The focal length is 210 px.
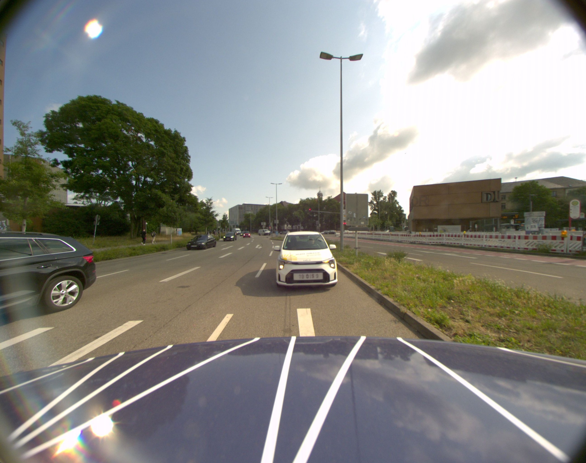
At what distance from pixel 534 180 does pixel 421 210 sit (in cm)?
9266

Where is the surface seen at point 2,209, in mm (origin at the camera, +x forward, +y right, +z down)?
(8133, -11538, -972)

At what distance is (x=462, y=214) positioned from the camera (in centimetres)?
2607

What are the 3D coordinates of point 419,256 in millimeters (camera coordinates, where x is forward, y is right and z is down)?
(12824, 7838, 1401)

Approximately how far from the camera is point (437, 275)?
6.87 metres

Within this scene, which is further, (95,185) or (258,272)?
(95,185)

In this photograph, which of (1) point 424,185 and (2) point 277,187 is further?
(2) point 277,187

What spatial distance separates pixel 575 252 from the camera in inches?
408

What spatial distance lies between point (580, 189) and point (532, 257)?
346 ft

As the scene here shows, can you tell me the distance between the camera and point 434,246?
62.7 ft

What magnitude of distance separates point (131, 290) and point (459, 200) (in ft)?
109

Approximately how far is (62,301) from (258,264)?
6703mm

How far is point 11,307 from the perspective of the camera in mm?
3455

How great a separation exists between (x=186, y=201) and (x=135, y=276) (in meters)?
27.0

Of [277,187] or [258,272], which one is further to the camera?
[277,187]

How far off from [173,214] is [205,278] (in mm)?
15324

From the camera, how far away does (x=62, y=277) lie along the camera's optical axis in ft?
13.8

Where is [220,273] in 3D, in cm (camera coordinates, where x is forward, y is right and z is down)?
(832, -296, 162)

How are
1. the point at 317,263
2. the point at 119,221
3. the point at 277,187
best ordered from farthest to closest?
1. the point at 277,187
2. the point at 119,221
3. the point at 317,263

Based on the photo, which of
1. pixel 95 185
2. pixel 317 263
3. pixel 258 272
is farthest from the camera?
pixel 95 185

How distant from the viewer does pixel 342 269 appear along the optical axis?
26.0 ft

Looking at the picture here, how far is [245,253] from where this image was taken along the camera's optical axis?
15842 mm

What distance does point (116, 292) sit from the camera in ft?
19.9
